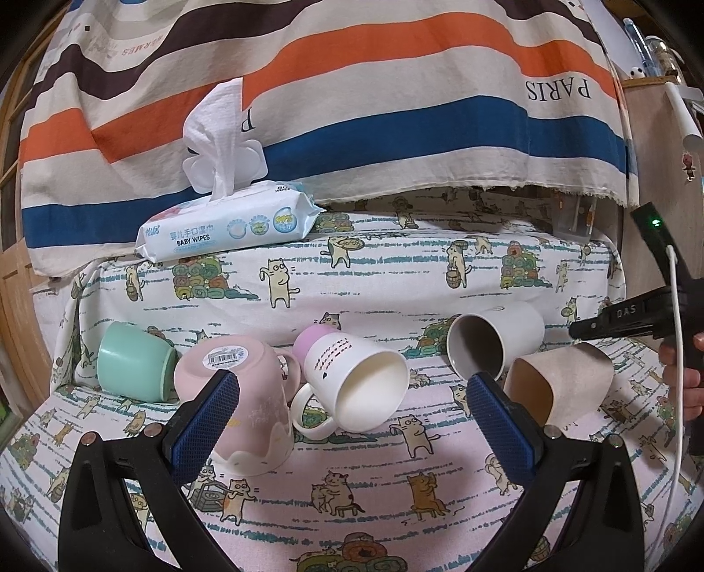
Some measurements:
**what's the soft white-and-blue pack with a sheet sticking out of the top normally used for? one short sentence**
It holds wet wipes for cleaning a baby's hands and mouth.

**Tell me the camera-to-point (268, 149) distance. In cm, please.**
31.2 cm

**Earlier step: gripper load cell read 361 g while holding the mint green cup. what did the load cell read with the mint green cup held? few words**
361 g

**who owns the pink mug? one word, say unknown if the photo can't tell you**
Unknown

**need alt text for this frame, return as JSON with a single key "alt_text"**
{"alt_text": "Gripper view of several cups lying on their sides on a cartoon-print cloth, with a striped cloth hanging behind"}

